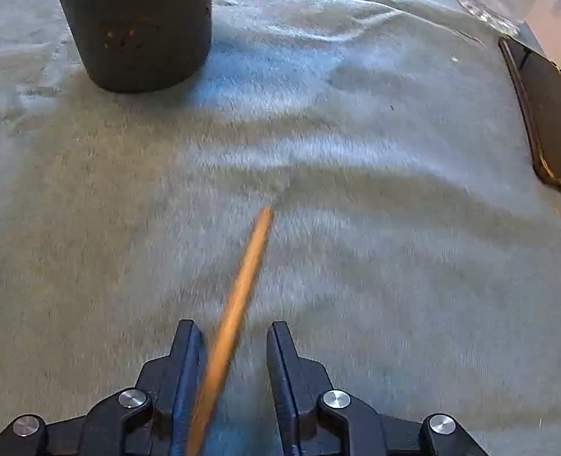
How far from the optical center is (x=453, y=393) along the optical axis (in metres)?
0.13

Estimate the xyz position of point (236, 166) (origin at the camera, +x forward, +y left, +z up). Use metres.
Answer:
(0.154, 0.019, 0.027)

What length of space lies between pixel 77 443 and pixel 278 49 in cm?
20.8

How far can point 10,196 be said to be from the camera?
0.433ft

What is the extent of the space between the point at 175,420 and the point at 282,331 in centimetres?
5.0

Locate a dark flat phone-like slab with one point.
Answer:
(557,119)

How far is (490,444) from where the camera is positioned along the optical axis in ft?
0.39

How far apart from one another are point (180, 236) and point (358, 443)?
0.338 ft

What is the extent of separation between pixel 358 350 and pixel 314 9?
0.708 ft

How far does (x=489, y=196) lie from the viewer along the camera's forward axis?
0.561ft

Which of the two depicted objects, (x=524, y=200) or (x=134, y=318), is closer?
(x=134, y=318)

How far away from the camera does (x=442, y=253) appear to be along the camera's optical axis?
0.15 metres

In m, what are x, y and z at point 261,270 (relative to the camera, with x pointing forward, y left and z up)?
(0.137, 0.007, -0.017)

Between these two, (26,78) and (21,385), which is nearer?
(21,385)

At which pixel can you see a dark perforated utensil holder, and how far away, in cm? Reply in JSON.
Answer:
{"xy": [138, 11], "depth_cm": 11.8}

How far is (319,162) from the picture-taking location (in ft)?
0.53

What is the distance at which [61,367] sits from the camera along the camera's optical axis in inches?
4.30

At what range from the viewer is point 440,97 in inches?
7.68

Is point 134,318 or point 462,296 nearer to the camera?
point 134,318
